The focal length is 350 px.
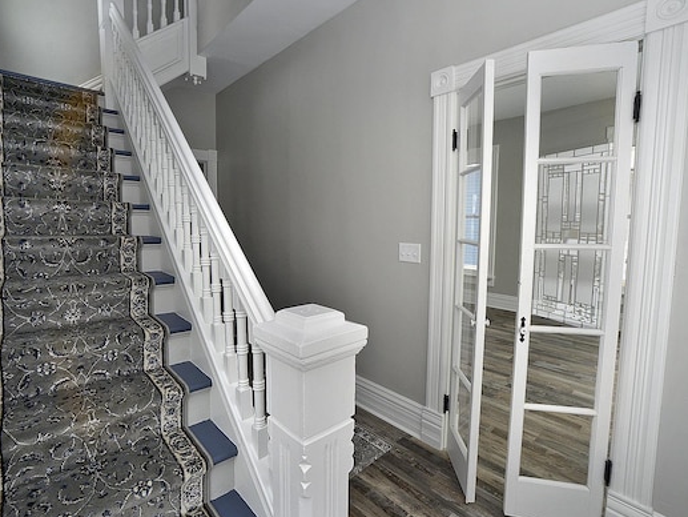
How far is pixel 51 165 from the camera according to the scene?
2.28 metres

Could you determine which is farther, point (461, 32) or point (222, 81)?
point (222, 81)

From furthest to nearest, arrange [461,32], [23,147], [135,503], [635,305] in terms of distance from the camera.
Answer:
[23,147] > [461,32] > [635,305] > [135,503]

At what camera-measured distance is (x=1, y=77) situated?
8.51ft

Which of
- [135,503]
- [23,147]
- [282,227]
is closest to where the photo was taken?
[135,503]

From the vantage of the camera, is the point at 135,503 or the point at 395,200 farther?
the point at 395,200

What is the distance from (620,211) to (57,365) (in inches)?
92.1

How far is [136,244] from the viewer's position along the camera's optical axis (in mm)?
2023

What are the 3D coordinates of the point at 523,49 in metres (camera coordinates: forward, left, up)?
(1.63, -0.84, 0.98)

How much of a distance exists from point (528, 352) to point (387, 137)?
4.82 ft

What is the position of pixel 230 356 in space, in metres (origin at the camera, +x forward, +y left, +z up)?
(1.43, 0.46, -0.39)

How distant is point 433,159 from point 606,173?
0.82m

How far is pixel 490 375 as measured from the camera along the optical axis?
121 inches

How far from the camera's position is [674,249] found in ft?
4.36

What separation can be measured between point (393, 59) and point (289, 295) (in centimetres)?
202

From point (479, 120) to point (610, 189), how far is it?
623 millimetres

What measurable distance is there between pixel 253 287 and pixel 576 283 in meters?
1.44

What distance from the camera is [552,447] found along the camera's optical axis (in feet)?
6.60

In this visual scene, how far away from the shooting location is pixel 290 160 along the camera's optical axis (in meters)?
3.04

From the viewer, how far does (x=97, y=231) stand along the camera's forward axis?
2.09 metres

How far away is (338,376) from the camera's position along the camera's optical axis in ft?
3.16

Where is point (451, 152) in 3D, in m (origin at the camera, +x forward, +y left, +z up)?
(1.92, -0.59, 0.58)

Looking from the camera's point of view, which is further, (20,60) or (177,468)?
(20,60)
